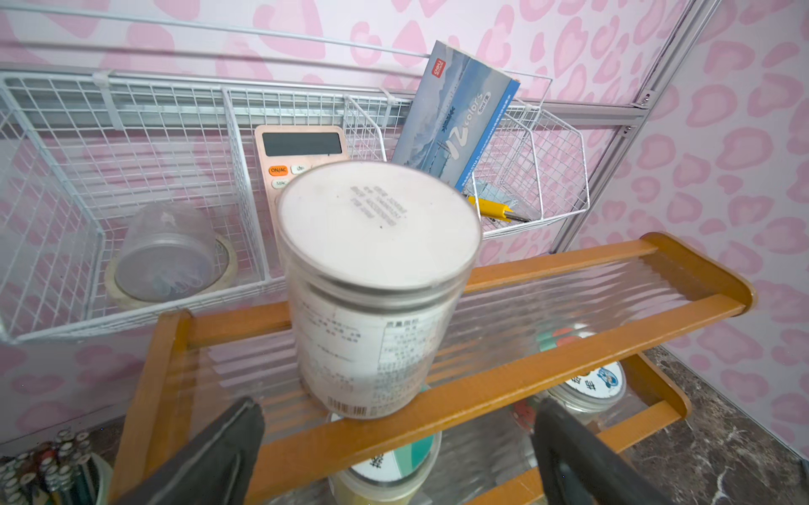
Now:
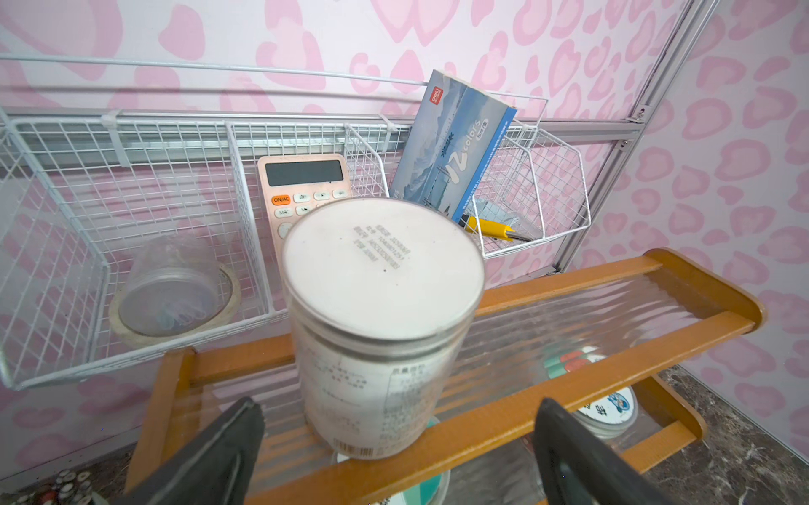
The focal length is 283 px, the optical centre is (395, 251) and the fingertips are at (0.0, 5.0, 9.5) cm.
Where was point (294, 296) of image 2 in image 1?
[289, 245]
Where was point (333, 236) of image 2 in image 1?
[330, 194]
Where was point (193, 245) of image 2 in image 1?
[189, 213]
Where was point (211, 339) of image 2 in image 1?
[207, 305]
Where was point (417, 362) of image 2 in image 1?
[411, 316]
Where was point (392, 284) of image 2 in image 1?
[388, 239]
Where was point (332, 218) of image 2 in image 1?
[329, 177]
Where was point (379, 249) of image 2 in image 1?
[375, 207]
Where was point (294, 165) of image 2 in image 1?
[292, 136]
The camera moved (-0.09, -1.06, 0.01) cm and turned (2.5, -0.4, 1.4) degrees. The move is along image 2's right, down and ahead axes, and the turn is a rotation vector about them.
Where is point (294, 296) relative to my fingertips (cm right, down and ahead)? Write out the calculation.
Same point in image 1: (289, 245)
Lens distortion: small, but non-square pixels can throw off triangulation
Depth by eye ≈ 9.6 cm
Right of the camera = (x − centre x) × depth ÷ focal length = (294 − 395) × 9.6 ÷ 283 = -3.4 cm
Down from the camera = (y − centre y) × depth ÷ focal length = (296 − 251) × 9.6 ÷ 283 = 1.5 cm
Offset = (right, down, depth) − fingertips = (-3.4, 1.5, 9.6) − (0.0, 5.0, 9.5) = (-3.4, -3.5, 0.1) cm
Between the fingers? no
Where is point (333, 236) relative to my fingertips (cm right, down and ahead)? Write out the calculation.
Same point in image 1: (330, 194)
Lens distortion: small, but non-square pixels can throw off triangulation
Depth by eye ≈ 12.0 cm
Right of the camera = (x − centre x) × depth ÷ focal length = (333 − 395) × 12.0 ÷ 283 = -2.6 cm
Down from the camera = (y − centre y) × depth ÷ focal length = (236 − 251) × 12.0 ÷ 283 = -0.6 cm
Offset = (right, down, depth) − fingertips = (-2.6, -0.6, 12.0) − (0.0, 5.0, 9.5) = (-2.6, -5.6, 2.5) cm
Between the fingers? no
